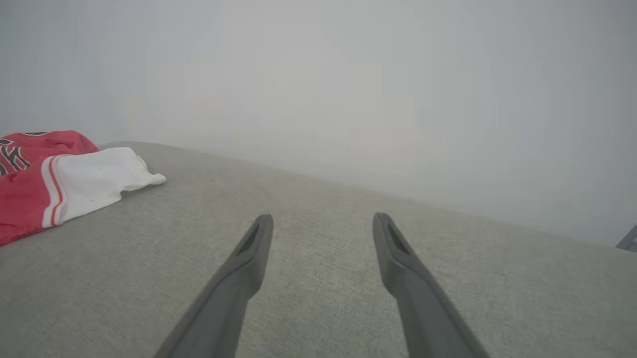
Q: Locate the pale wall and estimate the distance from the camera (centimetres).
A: <348, 100>, 41 centimetres
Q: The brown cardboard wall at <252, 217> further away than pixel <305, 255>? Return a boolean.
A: This photo doesn't show any brown cardboard wall.
